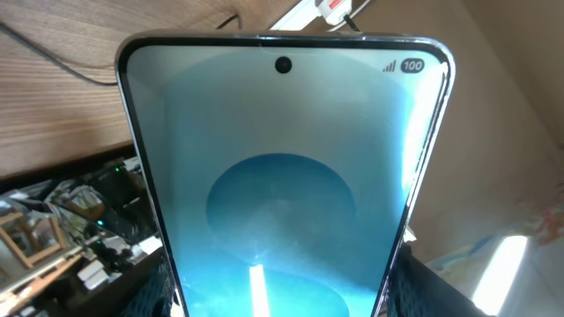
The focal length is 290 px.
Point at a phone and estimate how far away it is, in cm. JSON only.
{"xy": [285, 120], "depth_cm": 6.5}
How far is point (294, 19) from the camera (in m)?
0.466
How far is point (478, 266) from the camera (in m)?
2.167
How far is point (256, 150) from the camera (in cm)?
6.9
